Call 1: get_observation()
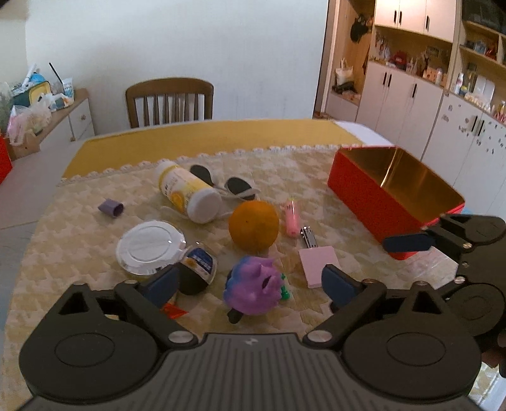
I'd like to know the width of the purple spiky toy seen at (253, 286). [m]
0.044
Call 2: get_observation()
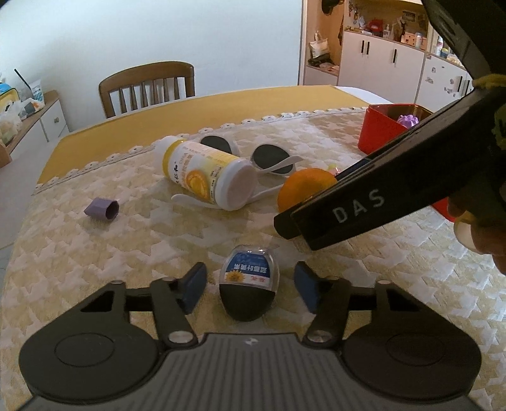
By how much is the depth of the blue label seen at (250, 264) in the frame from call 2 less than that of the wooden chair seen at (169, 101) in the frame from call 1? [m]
0.884
